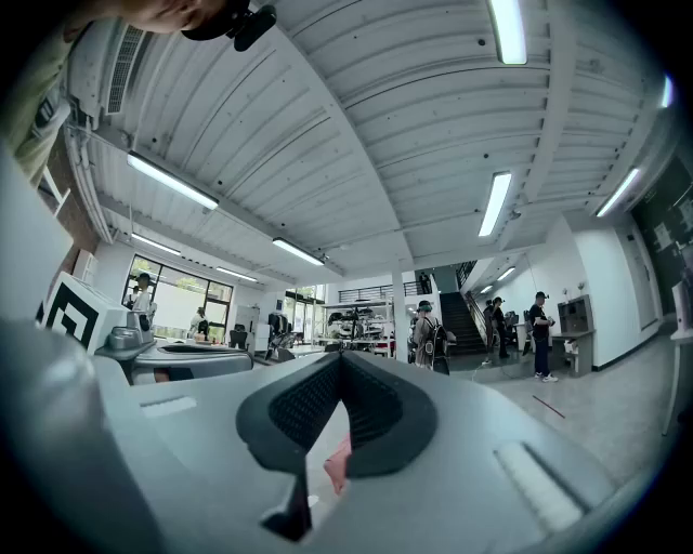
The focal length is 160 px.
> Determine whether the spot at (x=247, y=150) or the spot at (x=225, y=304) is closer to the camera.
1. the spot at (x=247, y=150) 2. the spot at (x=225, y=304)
1
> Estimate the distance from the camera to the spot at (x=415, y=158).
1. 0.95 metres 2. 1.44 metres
2
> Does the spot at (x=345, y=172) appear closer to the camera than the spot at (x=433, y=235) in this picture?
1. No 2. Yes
2
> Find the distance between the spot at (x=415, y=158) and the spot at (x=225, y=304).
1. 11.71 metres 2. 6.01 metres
2
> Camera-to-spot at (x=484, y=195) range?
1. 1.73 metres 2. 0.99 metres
1
